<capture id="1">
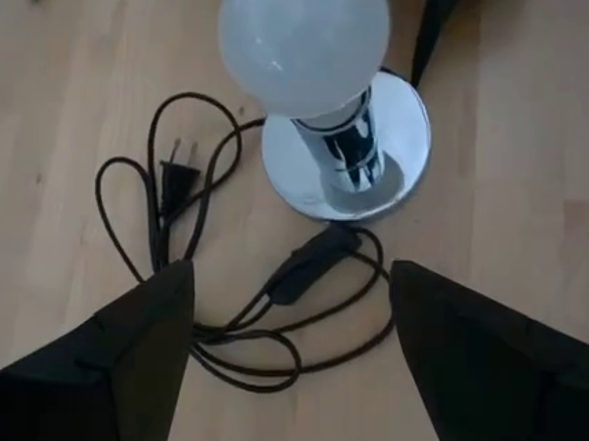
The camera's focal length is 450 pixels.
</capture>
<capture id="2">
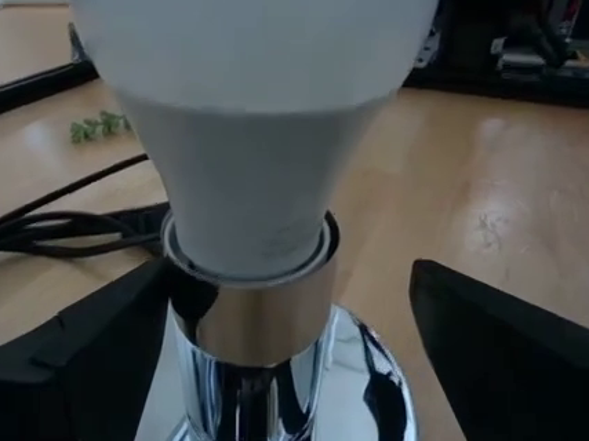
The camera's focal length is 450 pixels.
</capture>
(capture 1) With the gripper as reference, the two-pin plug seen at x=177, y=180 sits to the left.
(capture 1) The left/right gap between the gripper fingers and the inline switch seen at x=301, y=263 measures 21 millimetres right.
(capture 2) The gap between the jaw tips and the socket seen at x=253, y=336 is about 20 millimetres.
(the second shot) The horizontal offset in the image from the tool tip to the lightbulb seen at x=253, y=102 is 9 millimetres left.
